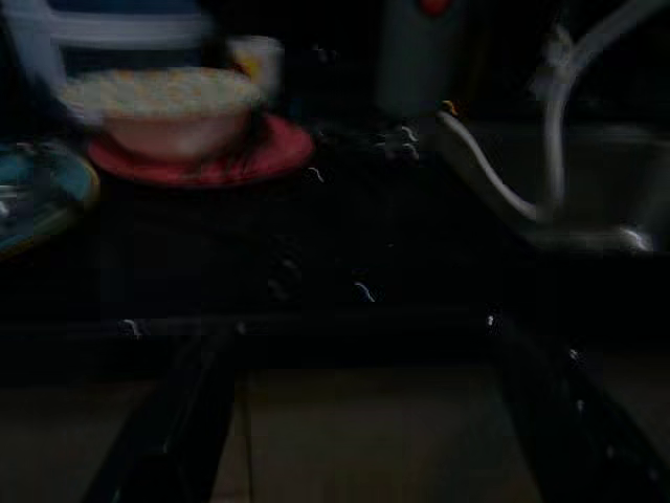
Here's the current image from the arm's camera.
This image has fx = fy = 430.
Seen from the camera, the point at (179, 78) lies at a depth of 0.49m.
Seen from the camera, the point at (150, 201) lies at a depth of 0.34m.
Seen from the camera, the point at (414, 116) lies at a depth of 0.64m.
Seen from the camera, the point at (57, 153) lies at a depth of 0.37m.
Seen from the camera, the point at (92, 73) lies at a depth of 0.47m.
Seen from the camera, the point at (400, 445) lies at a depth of 0.37m.
